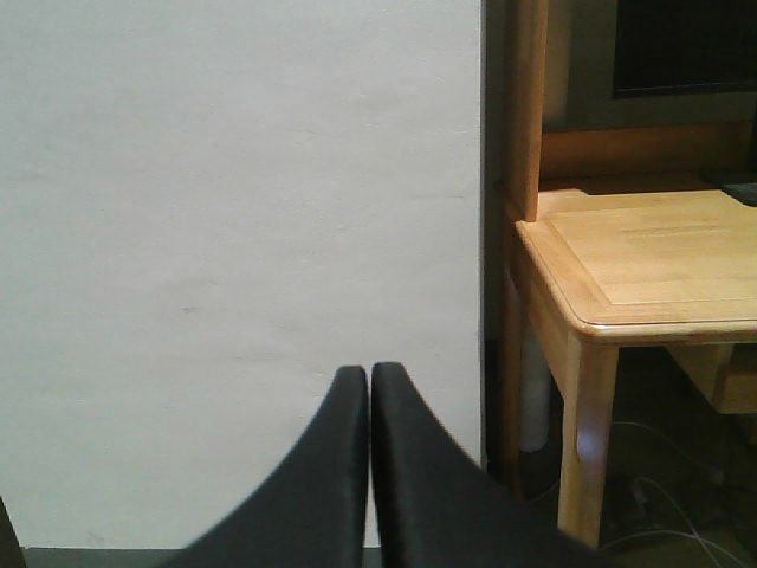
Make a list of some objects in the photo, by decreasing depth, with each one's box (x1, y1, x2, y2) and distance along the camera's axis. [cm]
1. white cable: [613, 421, 724, 485]; 132.0 cm
2. white cylinder: [519, 334, 551, 452]; 123.0 cm
3. black monitor: [613, 0, 757, 206]; 80.3 cm

